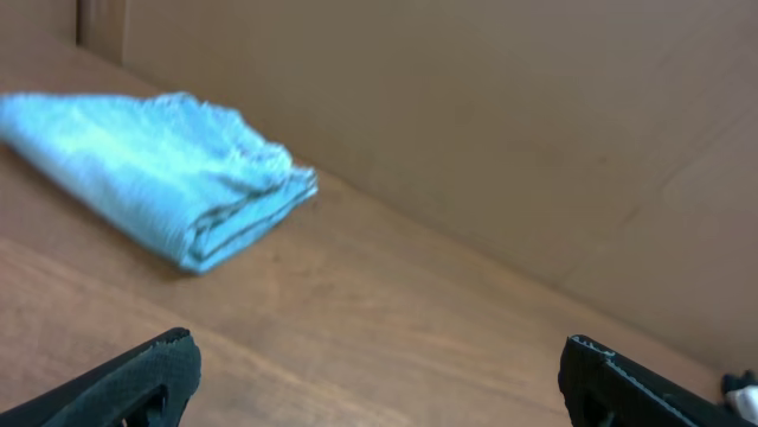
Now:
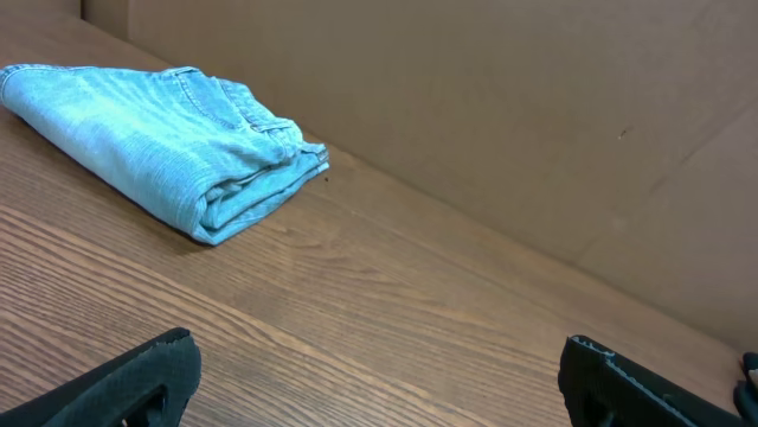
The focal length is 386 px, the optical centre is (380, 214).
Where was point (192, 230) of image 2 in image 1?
[180, 259]
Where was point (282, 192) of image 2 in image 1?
[270, 219]
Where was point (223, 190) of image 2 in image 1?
[211, 218]
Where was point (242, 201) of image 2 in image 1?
[230, 228]
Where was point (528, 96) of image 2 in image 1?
[510, 126]
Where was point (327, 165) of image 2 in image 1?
[315, 190]
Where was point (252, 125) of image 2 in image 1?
[242, 152]
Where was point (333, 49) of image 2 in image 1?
[322, 78]
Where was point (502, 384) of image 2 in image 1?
[484, 410]
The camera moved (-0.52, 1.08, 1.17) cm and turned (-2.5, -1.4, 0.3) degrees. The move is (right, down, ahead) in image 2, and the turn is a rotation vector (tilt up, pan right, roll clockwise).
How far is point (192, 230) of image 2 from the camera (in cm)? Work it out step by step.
In image 1: (180, 259)
Lens distortion: small
With the camera's turn undone = (180, 259) rotated by (2.5, 1.4, -0.3) degrees = (193, 243)
Parallax in y = 243 - 230 = 13 px
Pixels from centre = 243 - 214 = 29 px
Depth = (focal length × move down - pixels from centre × move ahead) / parallax = (386 × 1.08 - 29 × 1.17) / 13 = (416.88 - 33.93) / 13 = 382.95 / 13 = 29.5 cm
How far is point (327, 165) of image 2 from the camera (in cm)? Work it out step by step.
In image 1: (315, 190)
Lens distortion: small
With the camera's turn undone = (315, 190) rotated by (2.5, 1.4, -0.3) degrees = (324, 173)
Parallax in y = 173 - 165 = 8 px, too small to triangulate
Depth ≈ 53.9 cm
